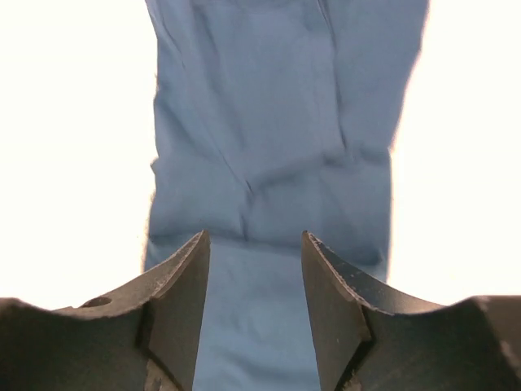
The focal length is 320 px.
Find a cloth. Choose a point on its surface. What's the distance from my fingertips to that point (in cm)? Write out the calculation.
Where the fingertips would meet: pixel (254, 240), depth ≈ 14.9 cm
Cloth: pixel (278, 103), depth ≈ 32.3 cm
Forward = object depth - fingertip depth = 32.3 - 14.9 = 17.4 cm
Right of the fingertips ≈ 2.1 cm
Down from the fingertips ≈ -11.4 cm
Straight-line distance = √(forward² + right² + down²) = √(17.4² + 2.1² + (-11.4)²) = 20.9 cm
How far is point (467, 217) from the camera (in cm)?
27.3
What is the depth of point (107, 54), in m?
0.378
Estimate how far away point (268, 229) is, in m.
0.306
